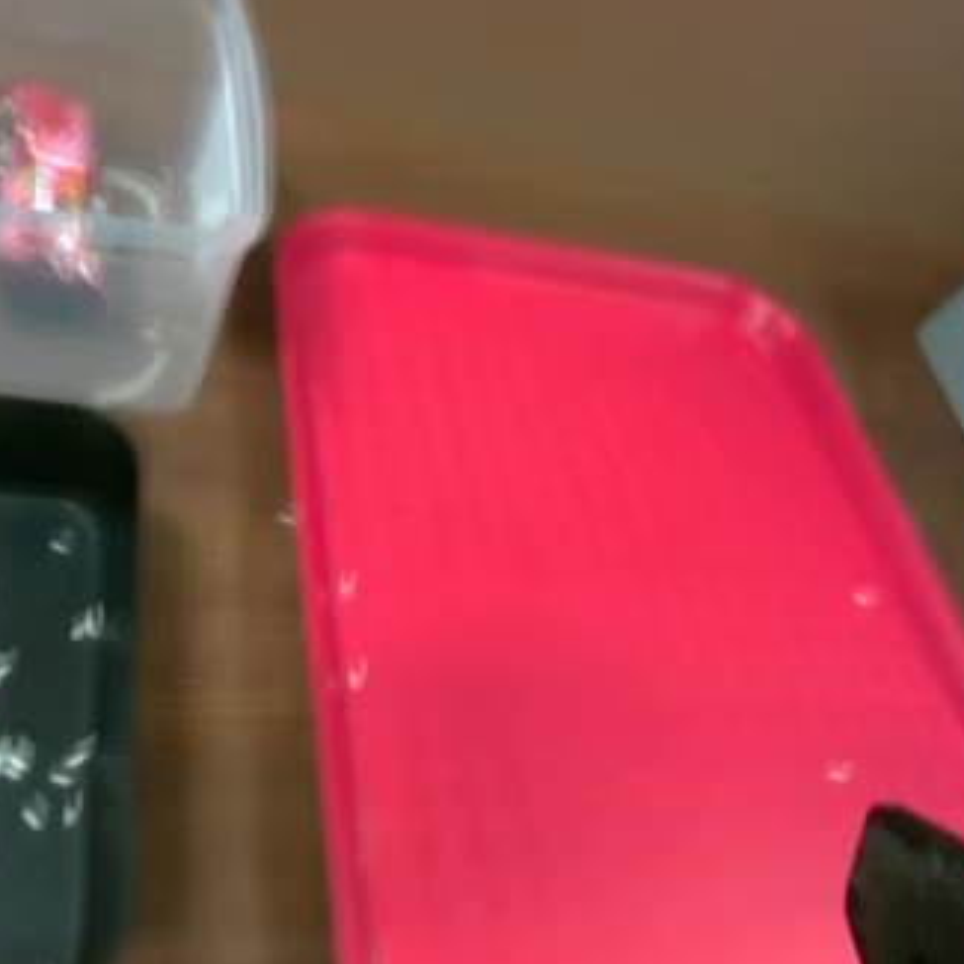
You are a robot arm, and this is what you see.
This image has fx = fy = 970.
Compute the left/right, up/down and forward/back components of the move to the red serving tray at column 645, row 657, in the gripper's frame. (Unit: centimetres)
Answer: Right by 9.9cm, down by 14.3cm, forward by 24.2cm
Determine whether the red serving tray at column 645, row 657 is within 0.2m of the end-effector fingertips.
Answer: No
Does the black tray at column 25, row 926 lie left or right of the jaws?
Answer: Left
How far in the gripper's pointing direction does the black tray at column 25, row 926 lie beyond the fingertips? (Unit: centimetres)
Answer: Approximately 11.3cm
